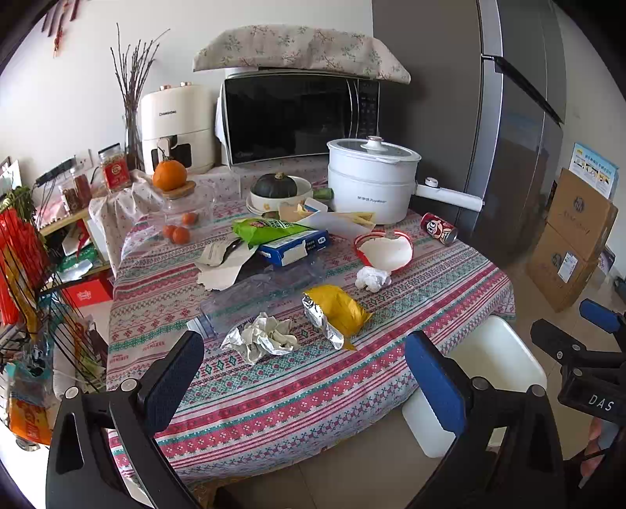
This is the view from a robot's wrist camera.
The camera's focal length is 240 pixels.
[request] Turn the image a quarter turn counterclockwise. Which of the red can at (439,228) or the yellow foil wrapper at (336,311) would then be further right?
A) the red can
B) the yellow foil wrapper
[reply] B
[request] If this were one lens of a stereo pair, which would show the smaller disparity between left and right images: the crumpled foil-paper ball at (262,337) or the red can at (439,228)?
A) the crumpled foil-paper ball
B) the red can
[reply] B
[request] If the white bin at (488,364) were pushed to the right in the image, would it end up nearer the photo's centre?
A) no
B) yes
[reply] A
